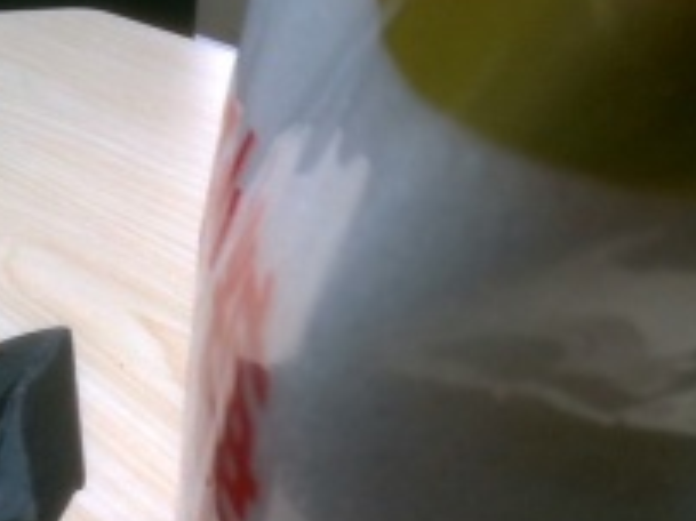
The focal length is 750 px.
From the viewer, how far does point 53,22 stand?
2.006 ft

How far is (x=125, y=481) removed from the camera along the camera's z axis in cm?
18.2

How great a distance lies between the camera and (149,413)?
0.678 feet

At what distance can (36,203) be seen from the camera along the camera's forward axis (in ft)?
1.032

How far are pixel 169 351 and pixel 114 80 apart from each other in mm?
310

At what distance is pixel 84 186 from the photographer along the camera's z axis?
13.31 inches

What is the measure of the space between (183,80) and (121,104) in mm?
72

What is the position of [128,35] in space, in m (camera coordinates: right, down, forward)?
(-0.177, -0.179, 0.599)

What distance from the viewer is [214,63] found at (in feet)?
1.826

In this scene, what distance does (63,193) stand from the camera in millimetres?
328

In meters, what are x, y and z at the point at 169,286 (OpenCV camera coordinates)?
(-0.066, 0.010, 0.271)

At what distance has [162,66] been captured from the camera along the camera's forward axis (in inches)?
20.99

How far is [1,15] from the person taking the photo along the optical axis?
0.602 meters

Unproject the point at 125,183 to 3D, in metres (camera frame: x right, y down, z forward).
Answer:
(-0.105, -0.036, 0.347)
